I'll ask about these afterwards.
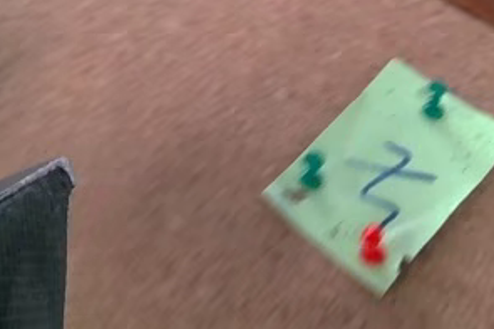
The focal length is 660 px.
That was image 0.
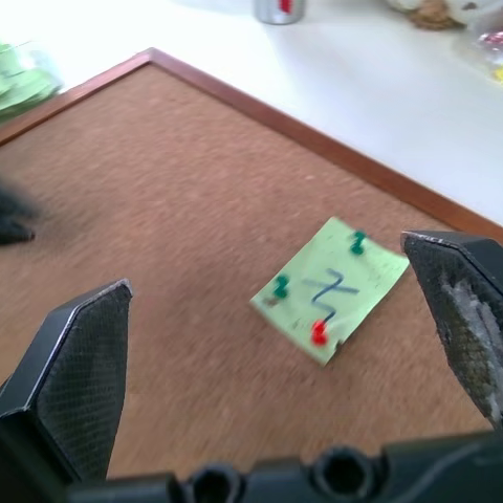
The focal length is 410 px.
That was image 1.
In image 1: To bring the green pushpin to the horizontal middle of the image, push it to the left.
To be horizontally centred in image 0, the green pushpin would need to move left.
